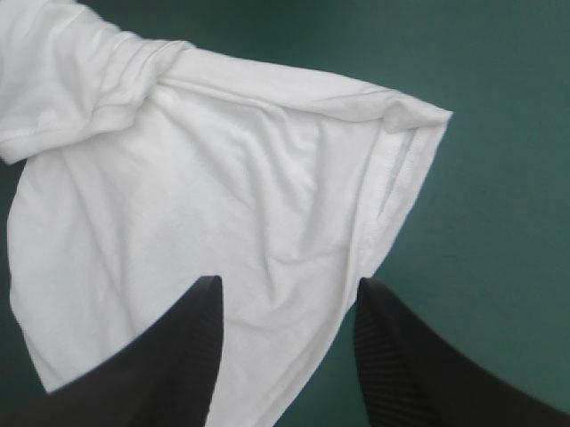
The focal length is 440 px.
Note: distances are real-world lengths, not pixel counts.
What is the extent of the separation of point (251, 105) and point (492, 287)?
0.776 ft

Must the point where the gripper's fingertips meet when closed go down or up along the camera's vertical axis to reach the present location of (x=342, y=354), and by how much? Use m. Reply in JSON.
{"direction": "down", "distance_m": 0.090}

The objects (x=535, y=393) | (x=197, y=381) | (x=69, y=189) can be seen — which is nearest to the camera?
(x=197, y=381)

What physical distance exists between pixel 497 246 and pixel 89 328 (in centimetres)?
32.5

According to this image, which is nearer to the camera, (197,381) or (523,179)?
(197,381)

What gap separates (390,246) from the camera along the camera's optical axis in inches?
13.27

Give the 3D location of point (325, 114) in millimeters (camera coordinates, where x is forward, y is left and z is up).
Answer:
(361, -34, 65)

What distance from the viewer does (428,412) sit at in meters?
0.066

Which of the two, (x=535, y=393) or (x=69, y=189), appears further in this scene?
(x=69, y=189)

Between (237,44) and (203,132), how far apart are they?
3.32 inches

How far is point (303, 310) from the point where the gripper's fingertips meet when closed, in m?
0.221

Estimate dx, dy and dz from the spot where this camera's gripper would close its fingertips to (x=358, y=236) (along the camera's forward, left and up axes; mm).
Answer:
(214, -56, -1)

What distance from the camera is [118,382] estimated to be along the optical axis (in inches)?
2.78

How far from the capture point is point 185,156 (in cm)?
37.7

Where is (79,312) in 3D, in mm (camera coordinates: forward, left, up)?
(363, 167, -98)

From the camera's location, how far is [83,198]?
38.3 centimetres

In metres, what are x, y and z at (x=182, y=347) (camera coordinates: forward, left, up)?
(0.082, 0.019, -0.029)

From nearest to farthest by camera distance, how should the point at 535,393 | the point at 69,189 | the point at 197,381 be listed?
the point at 197,381, the point at 535,393, the point at 69,189

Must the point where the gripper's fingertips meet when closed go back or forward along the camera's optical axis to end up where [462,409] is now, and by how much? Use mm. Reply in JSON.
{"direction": "back", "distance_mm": 59}

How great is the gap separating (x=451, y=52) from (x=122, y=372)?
1.175ft

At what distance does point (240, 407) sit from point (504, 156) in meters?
0.275

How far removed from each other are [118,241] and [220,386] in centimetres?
14.3

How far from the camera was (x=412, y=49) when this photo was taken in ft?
1.195

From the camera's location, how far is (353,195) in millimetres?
346

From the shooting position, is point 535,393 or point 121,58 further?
point 121,58

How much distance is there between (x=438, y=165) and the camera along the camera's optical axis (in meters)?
0.345

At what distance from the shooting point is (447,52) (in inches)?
14.15
